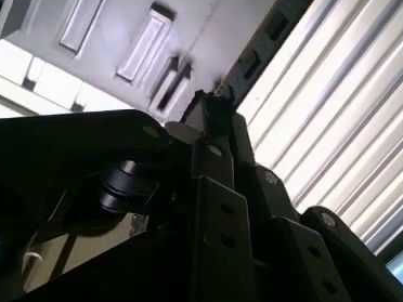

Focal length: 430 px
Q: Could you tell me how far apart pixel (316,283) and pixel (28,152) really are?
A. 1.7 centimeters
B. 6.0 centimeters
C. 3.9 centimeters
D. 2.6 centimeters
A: B. 6.0 centimeters
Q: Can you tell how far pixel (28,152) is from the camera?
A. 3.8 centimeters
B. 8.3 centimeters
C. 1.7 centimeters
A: B. 8.3 centimeters
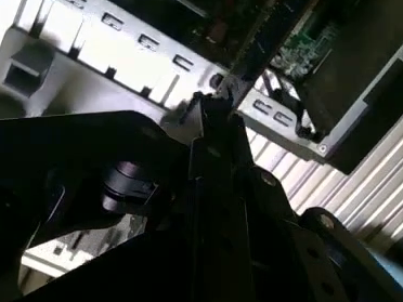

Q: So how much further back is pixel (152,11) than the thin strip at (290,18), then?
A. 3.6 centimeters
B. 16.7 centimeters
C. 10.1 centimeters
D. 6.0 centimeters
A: C. 10.1 centimeters
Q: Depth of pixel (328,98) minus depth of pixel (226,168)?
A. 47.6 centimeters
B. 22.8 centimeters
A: B. 22.8 centimeters
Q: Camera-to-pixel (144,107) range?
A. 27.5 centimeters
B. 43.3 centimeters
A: B. 43.3 centimeters
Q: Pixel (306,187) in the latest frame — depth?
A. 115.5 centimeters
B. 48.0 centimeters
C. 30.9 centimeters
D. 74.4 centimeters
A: B. 48.0 centimeters
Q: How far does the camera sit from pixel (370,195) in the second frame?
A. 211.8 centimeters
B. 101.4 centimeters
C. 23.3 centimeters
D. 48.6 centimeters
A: D. 48.6 centimeters
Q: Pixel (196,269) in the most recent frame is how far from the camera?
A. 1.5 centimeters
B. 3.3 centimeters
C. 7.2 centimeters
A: C. 7.2 centimeters
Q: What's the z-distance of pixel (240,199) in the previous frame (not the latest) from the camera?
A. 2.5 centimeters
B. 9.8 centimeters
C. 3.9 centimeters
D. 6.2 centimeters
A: B. 9.8 centimeters
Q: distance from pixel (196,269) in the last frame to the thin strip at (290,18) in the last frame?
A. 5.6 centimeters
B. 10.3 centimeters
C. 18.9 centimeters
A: B. 10.3 centimeters
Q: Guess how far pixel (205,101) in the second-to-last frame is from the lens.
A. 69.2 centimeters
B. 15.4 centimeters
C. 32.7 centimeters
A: B. 15.4 centimeters
